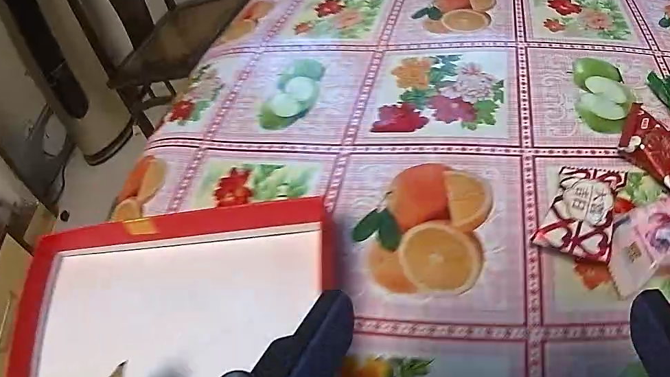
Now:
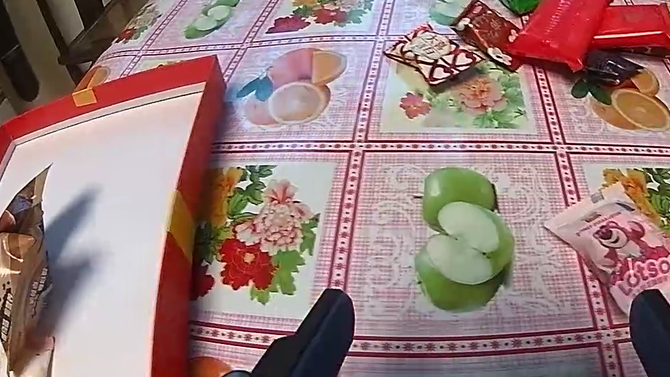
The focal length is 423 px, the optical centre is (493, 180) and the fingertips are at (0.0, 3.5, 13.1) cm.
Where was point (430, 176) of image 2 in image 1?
[623, 373]
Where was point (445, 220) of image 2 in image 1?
out of view
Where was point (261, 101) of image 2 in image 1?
[389, 251]
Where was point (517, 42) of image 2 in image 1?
out of view
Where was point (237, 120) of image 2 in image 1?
[361, 280]
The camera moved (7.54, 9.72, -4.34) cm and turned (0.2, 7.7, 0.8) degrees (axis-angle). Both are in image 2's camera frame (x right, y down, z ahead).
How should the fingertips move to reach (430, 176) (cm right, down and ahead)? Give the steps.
In image 1: (623, 373)
Lens distortion: too large to triangulate
Depth by eye ≈ 23.6 cm
Right of the camera = (x − centre x) × depth ÷ focal length = (430 − 493) × 23.6 ÷ 423 = -3.5 cm
Down from the camera = (y − centre y) × depth ÷ focal length = (176 − 180) × 23.6 ÷ 423 = -0.2 cm
From the fingertips = (right, down, depth) − fingertips = (-3.5, -0.2, 23.6) − (0.0, 3.5, 13.1) = (-3.5, -3.7, 10.5) cm
If I closed now, would that point be between the fingertips? no
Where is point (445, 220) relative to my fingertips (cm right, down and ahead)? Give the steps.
In image 1: out of view, so can't triangulate
Depth by eye ≈ 21.8 cm
Right of the camera = (x − centre x) × depth ÷ focal length = (445 − 493) × 21.8 ÷ 423 = -2.5 cm
Down from the camera = (y − centre y) × depth ÷ focal length = (220 − 180) × 21.8 ÷ 423 = 2.1 cm
From the fingertips = (right, down, depth) − fingertips = (-2.5, 2.1, 21.8) − (0.0, 3.5, 13.1) = (-2.5, -1.4, 8.7) cm
If I closed now, would that point be between the fingertips? no
